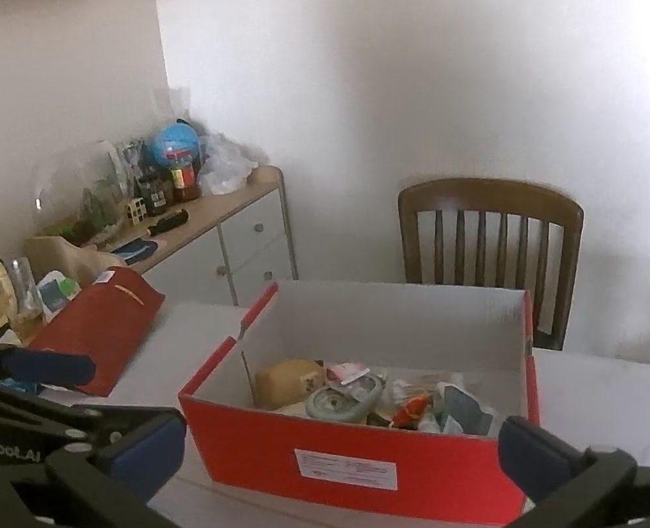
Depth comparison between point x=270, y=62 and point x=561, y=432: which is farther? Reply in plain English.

That's point x=270, y=62.

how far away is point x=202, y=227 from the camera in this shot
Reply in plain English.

Estimated at 41.3 inches.

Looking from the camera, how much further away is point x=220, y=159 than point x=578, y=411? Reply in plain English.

Approximately 33.0 inches.

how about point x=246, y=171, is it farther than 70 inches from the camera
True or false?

false

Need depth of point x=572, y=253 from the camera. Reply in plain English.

39.0 inches, roughly.

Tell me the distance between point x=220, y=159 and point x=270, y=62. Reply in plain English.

It comes to 11.5 inches.

